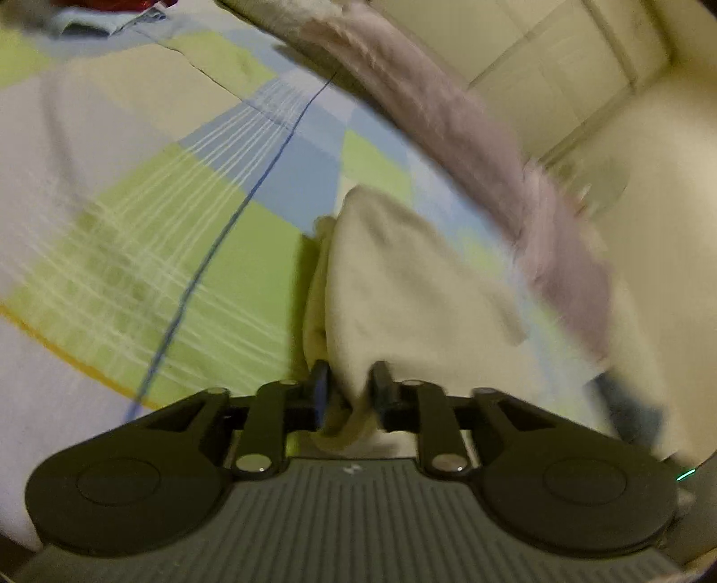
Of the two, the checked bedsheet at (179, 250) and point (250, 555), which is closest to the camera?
Point (250, 555) is closer to the camera.
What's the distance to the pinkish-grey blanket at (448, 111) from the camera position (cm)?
I'd say 65.4 cm.
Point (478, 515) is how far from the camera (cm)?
4.4 cm, roughly.
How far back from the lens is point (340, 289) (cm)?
Maybe 17.1 cm.
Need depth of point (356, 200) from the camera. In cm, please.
Looks like 21.6 cm.
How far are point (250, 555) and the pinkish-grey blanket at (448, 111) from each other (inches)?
31.1 in
